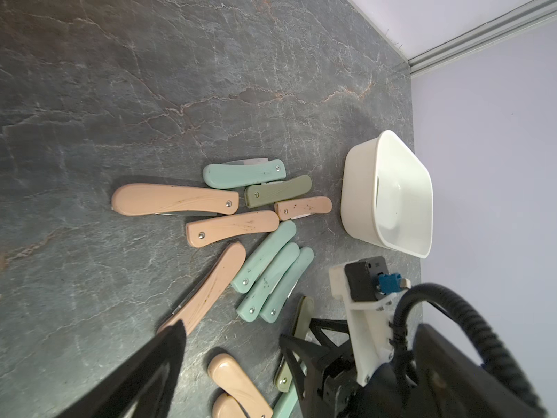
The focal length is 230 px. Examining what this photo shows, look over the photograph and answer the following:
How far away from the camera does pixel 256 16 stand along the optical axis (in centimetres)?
26.9

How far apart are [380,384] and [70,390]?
20.9 centimetres

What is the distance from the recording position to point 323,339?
0.269 metres

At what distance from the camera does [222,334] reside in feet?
0.750

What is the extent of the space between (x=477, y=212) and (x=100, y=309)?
70.3 centimetres

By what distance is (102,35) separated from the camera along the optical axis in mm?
178

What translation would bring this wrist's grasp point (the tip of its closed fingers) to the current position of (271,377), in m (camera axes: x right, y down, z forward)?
(-0.013, 0.125, 0.168)

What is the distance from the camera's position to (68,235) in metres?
0.162

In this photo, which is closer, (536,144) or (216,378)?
(216,378)

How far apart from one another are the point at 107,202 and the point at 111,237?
0.077 ft

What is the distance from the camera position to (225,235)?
0.224 m

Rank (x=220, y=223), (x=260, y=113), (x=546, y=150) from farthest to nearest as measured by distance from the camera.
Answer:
1. (x=546, y=150)
2. (x=260, y=113)
3. (x=220, y=223)

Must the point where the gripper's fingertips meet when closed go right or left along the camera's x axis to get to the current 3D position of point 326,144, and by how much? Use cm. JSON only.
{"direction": "right", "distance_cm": 6.7}

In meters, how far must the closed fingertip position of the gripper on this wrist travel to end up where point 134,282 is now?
0.145

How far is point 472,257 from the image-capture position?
1.758ft

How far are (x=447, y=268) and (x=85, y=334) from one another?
69.0cm

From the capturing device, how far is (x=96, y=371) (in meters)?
0.170

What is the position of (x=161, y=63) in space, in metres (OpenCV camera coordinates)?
(-0.099, -0.115, 0.202)

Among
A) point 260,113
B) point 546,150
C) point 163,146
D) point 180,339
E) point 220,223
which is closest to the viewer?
point 180,339

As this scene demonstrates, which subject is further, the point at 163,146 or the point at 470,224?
the point at 470,224

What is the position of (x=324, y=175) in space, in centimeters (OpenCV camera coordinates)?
(6.8, -4.6, 34.0)

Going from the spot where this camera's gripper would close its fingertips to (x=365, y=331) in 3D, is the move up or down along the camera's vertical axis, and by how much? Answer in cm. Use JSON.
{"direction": "down", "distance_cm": 3.9}

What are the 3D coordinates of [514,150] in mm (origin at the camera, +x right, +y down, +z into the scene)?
(529, -123, 494)

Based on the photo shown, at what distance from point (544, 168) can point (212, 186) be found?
2.194 feet

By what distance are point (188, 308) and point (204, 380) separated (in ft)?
0.223

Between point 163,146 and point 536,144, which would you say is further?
point 536,144

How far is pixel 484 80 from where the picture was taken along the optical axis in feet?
1.740
